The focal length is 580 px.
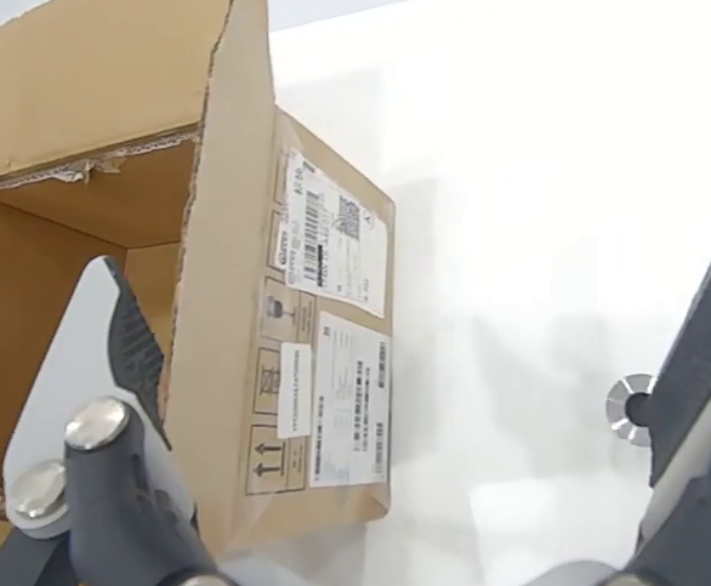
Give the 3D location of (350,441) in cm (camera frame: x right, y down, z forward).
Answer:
(-0.3, 9.6, 38.6)

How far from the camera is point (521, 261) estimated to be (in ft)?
1.35

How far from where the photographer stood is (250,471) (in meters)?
0.30

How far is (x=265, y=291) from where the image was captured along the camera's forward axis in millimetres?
308

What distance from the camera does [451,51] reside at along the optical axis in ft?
1.57

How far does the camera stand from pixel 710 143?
0.36m

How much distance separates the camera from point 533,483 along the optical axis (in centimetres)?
38.0

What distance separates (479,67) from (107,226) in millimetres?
347

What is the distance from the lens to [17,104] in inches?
18.33

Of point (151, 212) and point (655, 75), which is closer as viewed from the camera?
point (655, 75)

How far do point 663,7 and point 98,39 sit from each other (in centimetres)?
41.2

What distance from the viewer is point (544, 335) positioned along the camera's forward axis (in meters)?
0.39

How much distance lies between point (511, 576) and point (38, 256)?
0.44 metres

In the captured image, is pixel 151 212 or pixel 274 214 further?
pixel 151 212

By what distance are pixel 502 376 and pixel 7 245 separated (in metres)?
0.40

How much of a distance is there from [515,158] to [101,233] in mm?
367

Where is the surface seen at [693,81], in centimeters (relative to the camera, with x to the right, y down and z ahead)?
(23.6, -14.0, 36.8)

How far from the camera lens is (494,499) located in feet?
1.28

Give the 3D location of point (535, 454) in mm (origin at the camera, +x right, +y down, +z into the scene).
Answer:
(114, 109, 382)

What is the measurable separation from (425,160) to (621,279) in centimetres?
18.3
